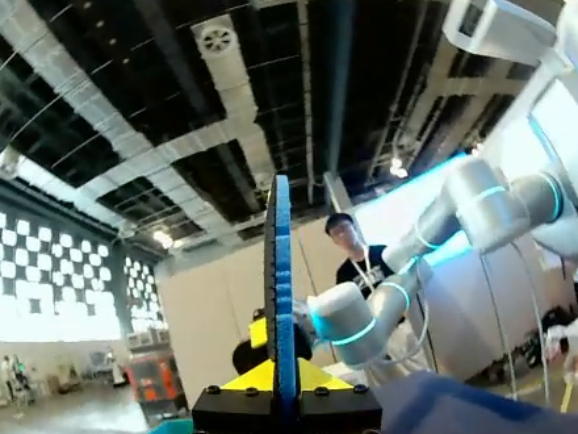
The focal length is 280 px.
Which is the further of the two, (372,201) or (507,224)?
(372,201)

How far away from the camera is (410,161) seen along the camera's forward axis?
22.058 ft

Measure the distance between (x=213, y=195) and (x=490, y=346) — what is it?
634.1 cm

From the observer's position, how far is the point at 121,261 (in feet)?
23.538

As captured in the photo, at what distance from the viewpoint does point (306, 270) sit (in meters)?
2.369

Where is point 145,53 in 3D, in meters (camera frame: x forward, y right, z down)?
(3.276, -2.132, -2.569)

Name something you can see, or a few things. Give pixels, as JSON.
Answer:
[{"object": "insole", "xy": [281, 261]}]

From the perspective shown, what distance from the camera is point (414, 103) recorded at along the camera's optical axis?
5.138 meters

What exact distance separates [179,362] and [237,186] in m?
4.699

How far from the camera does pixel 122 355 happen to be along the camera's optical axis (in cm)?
556.6

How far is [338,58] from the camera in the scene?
3933mm

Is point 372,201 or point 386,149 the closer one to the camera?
point 372,201

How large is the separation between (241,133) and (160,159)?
164.4 centimetres

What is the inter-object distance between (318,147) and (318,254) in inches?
167.45

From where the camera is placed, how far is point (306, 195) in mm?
7530

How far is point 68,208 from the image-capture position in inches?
208.57

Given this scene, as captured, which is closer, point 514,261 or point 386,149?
point 514,261

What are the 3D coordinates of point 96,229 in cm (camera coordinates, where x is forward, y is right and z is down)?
(664.1, -554.5, 17.6)
